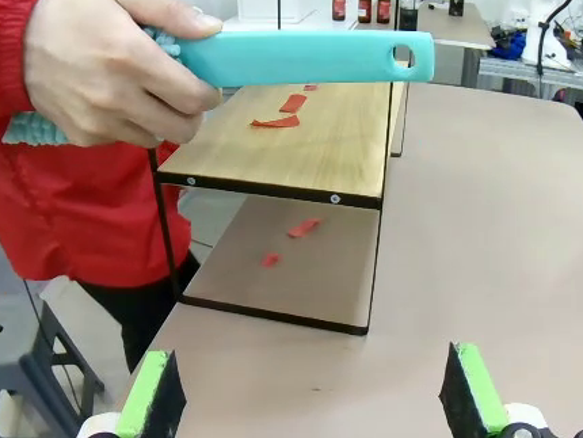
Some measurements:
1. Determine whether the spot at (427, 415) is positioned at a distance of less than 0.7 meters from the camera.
yes
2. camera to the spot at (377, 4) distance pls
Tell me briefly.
About 2.025 meters from the camera.
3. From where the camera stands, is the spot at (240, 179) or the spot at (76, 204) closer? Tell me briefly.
Looks like the spot at (240, 179).
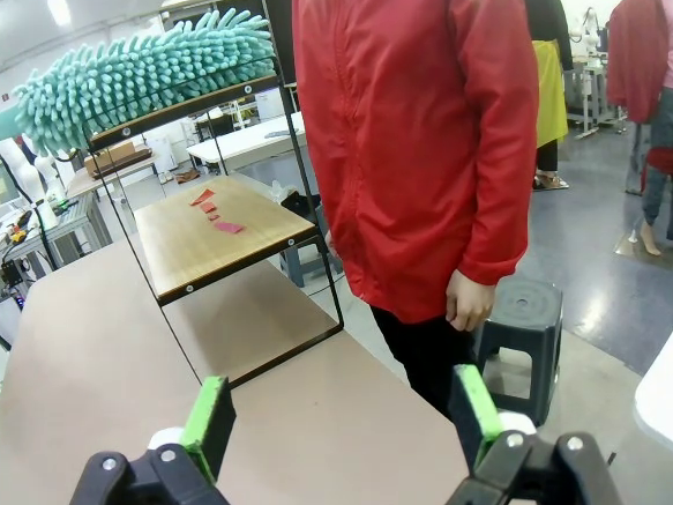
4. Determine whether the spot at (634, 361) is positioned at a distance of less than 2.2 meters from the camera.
yes
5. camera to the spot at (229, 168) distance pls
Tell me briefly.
About 1.825 meters from the camera.
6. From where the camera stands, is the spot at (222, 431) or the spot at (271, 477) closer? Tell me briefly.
Looks like the spot at (222, 431).
